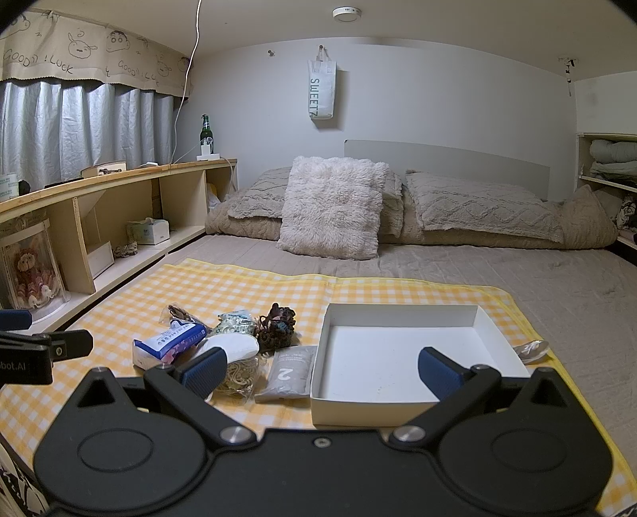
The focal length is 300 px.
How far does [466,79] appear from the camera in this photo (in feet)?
3.71

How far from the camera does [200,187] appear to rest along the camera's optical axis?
1.15 m

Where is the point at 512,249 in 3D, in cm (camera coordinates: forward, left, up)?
(102.4, -75.7, 10.4)

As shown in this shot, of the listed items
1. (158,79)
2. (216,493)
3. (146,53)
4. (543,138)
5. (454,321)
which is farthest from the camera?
(543,138)

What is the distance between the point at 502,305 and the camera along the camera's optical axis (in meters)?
0.65

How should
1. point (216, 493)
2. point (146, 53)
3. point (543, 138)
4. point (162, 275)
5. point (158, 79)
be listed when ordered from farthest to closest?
point (543, 138)
point (158, 79)
point (146, 53)
point (162, 275)
point (216, 493)

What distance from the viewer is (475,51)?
3.441ft

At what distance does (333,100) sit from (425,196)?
60.6 cm

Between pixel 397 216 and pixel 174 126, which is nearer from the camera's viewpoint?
pixel 397 216

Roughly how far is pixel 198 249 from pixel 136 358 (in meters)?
0.67

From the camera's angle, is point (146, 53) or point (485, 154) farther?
point (485, 154)

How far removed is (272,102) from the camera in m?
1.29

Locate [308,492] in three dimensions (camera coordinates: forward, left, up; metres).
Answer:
(0.041, 0.003, -0.037)

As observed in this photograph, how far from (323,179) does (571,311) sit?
2.915 feet

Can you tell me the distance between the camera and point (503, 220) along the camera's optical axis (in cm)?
103.7

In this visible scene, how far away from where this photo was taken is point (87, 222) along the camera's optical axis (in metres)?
0.70

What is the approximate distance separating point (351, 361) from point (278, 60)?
1.45m

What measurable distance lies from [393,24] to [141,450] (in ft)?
4.98

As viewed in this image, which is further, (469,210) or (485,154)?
(485,154)

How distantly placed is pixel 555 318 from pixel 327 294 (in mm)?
588

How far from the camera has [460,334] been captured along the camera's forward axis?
1.792 ft

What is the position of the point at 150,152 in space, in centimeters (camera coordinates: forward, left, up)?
(110.5, 80.4, 56.7)

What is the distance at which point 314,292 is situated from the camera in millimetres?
737
